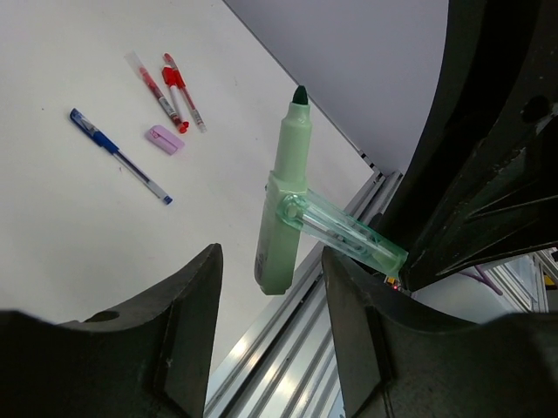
Reading this image like a line of Arabic text, which would you reach first, the pink cap located at (159, 135) or the pale green pen located at (293, 209)?
Answer: the pale green pen
If the pink cap located at (159, 135) were knocked straight sideways toward the farther of the photo's left and right edges, which edge would it head for, left or right?
Answer: right
Would denying that the pale green pen located at (293, 209) is to the left of the blue pen located at (99, 138) be a mistake?
Answer: no
Is the claim 'the pale green pen located at (293, 209) is nearer the camera than the pink cap located at (159, 135)' false?
Answer: no
Would the camera flash's light be stronger by the time it reached the pale green pen located at (293, 209) than at the pink cap located at (159, 135)?
Answer: yes
